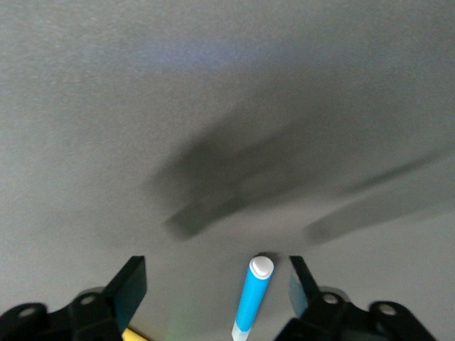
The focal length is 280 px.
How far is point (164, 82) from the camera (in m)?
0.100
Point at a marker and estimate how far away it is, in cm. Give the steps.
Location: (252, 298)
Opposite edges: (240, 295), (261, 301)
Size in pixels = sqrt((261 - 240)^2 + (301 - 295)^2) = 22 px
True size: about 1.5 cm
Distance from the camera = focal length * true size / size in pixels = 280 * 1.5 / 22 = 19.1 cm
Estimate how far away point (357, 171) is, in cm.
12.4
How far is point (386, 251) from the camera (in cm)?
16.3
